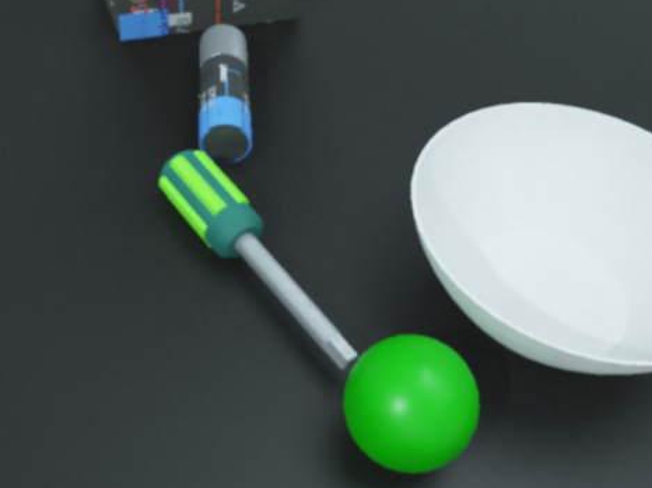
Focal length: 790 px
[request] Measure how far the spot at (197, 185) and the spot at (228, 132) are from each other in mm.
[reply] roughly 36 mm
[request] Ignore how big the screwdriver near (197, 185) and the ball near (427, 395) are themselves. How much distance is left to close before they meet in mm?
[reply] roughly 5 mm
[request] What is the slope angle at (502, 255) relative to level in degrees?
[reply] roughly 0°
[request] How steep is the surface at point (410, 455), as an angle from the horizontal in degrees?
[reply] roughly 78°
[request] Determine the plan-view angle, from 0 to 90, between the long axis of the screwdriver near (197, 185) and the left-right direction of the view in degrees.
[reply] roughly 52°
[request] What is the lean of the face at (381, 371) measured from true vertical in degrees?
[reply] roughly 54°
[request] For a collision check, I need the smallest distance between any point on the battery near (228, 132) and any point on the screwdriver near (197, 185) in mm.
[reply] roughly 10 mm
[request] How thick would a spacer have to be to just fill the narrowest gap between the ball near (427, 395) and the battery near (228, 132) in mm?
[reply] roughly 112 mm
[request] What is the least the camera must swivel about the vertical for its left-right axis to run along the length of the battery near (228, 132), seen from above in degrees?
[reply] roughly 84°
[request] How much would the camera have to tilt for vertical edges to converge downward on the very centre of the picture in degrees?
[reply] roughly 42°
